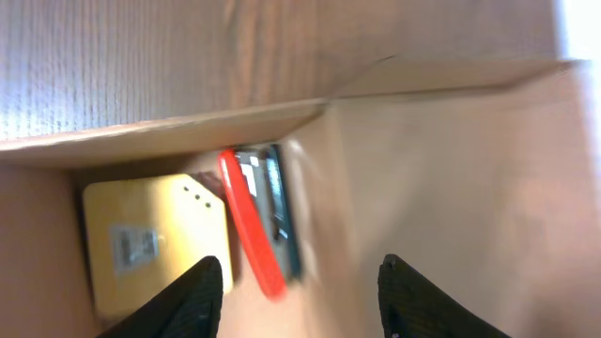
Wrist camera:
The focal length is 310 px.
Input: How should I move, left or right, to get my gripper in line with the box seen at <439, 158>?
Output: right
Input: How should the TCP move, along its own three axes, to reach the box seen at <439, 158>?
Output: right: 12 cm, down: 3 cm, forward: 17 cm
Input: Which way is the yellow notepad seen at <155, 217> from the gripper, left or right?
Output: left
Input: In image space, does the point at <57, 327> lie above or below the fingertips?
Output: below
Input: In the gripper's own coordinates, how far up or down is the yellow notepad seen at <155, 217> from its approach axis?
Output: down: 3 cm
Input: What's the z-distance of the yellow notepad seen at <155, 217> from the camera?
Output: 19 cm
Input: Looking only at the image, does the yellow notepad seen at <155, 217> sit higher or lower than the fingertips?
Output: higher
